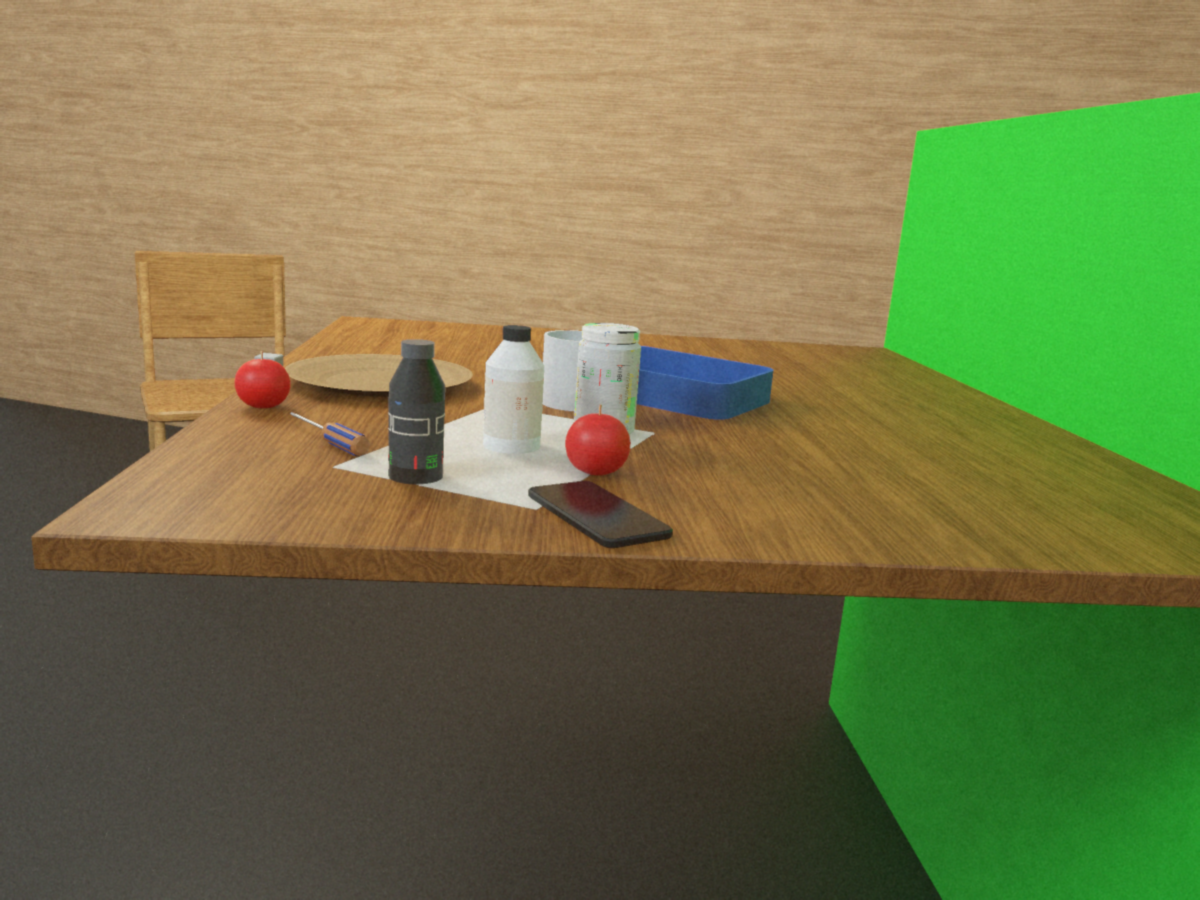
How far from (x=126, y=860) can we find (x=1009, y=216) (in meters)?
1.770

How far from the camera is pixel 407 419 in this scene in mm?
839

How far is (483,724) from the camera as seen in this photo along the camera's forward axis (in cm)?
197.8

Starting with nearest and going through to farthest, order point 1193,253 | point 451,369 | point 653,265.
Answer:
point 1193,253, point 451,369, point 653,265

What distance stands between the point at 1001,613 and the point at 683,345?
28.68 inches

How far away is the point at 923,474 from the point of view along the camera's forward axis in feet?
3.315

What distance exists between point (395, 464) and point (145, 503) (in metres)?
0.210

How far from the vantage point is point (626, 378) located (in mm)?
1040

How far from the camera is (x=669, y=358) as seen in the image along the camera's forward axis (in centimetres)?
140.6

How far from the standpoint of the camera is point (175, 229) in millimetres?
3782

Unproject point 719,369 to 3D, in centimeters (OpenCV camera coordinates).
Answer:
(17.7, -11.9, 136.4)

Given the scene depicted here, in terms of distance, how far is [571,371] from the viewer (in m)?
1.169

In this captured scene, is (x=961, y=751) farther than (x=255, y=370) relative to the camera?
Yes

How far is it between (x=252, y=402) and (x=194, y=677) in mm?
1269

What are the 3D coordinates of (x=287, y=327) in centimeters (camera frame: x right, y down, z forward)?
(-126.5, -49.6, 373.7)

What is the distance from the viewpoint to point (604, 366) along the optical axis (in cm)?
103.0

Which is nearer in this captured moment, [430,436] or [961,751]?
[430,436]
